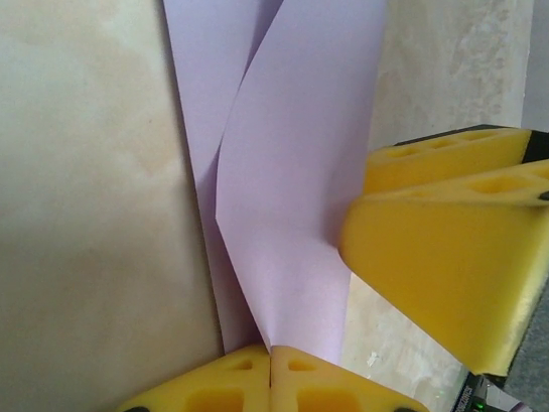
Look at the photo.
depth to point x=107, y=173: 6.3 cm
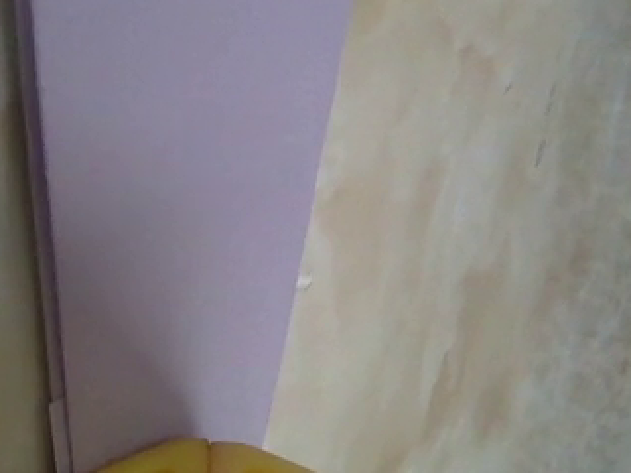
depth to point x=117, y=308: 7.9 cm
